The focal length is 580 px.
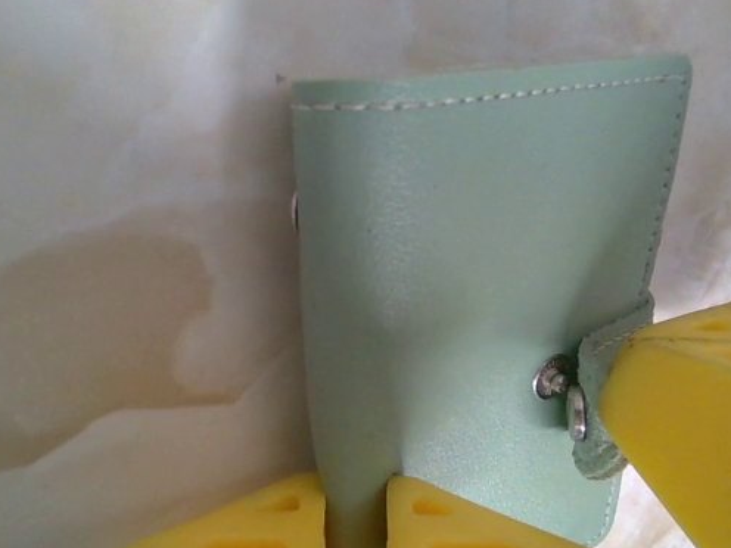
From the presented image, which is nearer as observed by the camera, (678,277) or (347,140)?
(347,140)

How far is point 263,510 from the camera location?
76 mm

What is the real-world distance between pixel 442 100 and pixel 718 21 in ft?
0.312

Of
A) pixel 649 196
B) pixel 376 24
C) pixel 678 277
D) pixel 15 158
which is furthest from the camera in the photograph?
pixel 678 277

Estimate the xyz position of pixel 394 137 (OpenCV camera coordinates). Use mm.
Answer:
(3, -16, 67)

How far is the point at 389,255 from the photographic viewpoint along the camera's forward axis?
72 mm

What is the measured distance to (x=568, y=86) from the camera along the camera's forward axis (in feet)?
0.269

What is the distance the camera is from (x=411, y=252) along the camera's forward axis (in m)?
0.073

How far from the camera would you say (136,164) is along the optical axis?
0.212ft

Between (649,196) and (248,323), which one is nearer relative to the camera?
(248,323)

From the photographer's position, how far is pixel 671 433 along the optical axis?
0.272 feet

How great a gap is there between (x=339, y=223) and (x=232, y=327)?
23mm

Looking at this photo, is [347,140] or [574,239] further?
[574,239]

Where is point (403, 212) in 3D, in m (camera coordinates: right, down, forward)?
(0.004, -0.007, 0.070)

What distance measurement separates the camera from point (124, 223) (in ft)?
0.216

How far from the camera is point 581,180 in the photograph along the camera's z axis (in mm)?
89

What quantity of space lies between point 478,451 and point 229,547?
1.73 inches

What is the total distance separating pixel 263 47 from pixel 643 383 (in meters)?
0.071

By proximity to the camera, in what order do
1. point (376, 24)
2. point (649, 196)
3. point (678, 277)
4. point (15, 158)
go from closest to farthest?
point (15, 158) → point (376, 24) → point (649, 196) → point (678, 277)

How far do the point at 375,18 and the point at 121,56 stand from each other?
0.110 feet

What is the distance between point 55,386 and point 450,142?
0.055 m

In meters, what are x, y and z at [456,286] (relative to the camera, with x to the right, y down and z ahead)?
(0.012, 0.002, 0.080)

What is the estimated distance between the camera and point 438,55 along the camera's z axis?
0.085 m
